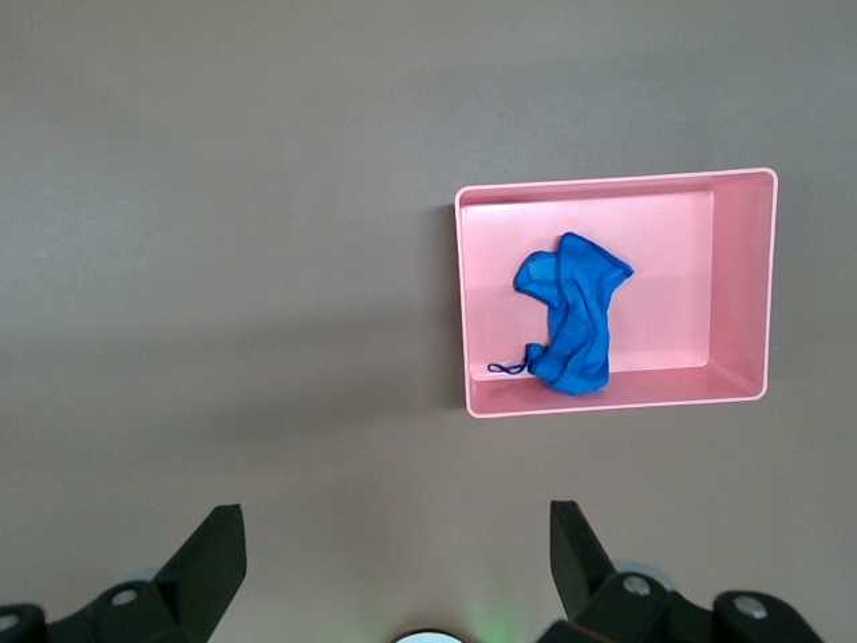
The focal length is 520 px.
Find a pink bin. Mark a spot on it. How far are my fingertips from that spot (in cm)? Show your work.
Where the fingertips would meet: at (397, 512), depth: about 16.4 cm
Pink bin: at (694, 233), depth: about 61.1 cm
Ahead = object depth - fingertip depth = 61.1 - 16.4 = 44.7 cm
Right of the fingertips: about 32.2 cm
Down from the fingertips: about -16.6 cm
Distance = sqrt(ahead^2 + right^2 + down^2) = sqrt(44.7^2 + 32.2^2 + (-16.6)^2) = 57.5 cm
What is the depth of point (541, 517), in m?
0.683
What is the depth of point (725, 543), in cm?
68.8
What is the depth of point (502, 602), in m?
0.707
